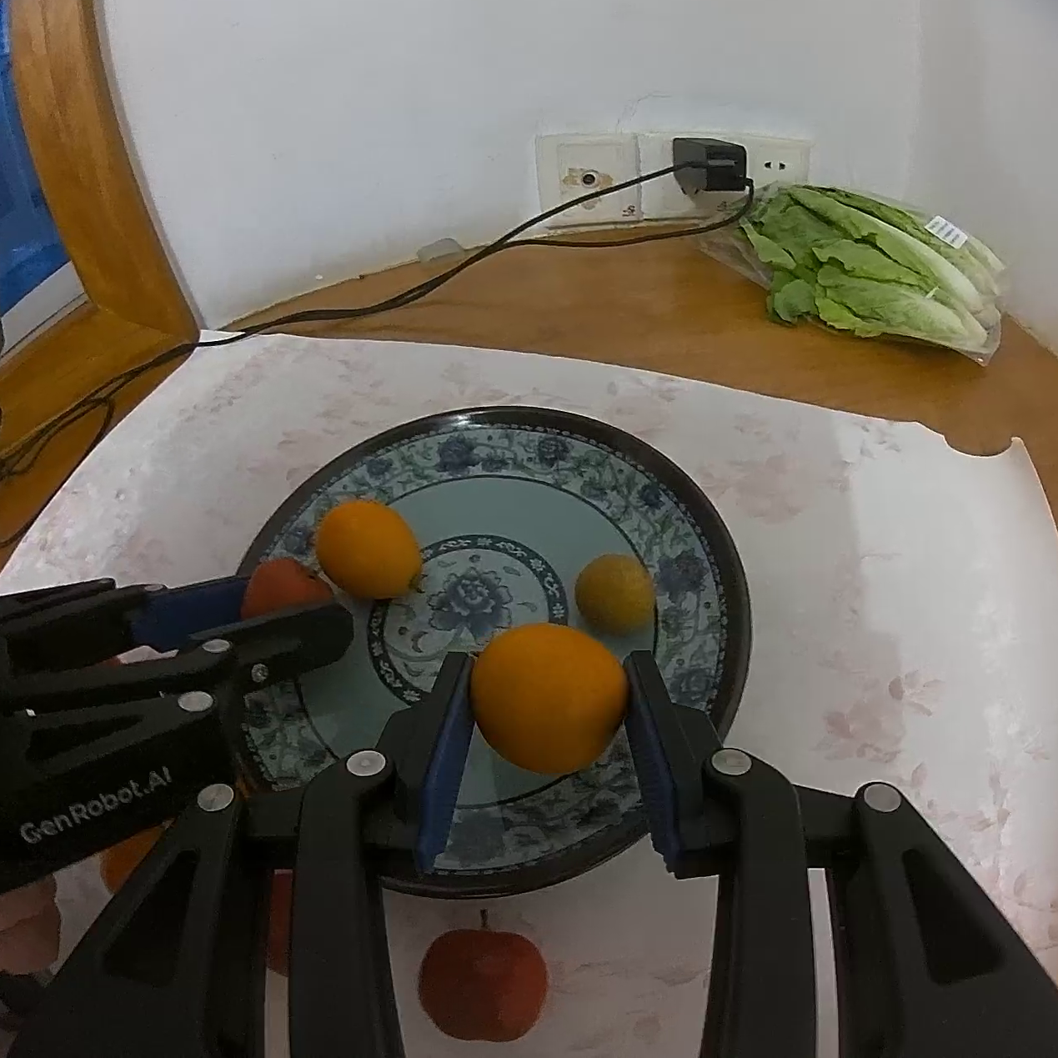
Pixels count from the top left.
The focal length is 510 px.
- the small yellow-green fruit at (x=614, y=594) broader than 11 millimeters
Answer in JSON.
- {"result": true}
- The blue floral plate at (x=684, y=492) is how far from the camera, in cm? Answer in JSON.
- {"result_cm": 17.3}
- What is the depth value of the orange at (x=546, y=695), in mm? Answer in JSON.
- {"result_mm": 101}
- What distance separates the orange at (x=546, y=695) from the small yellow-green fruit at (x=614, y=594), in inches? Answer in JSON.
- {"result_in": 2.0}
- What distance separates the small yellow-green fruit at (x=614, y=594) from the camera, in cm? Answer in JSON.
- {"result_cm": 14.7}
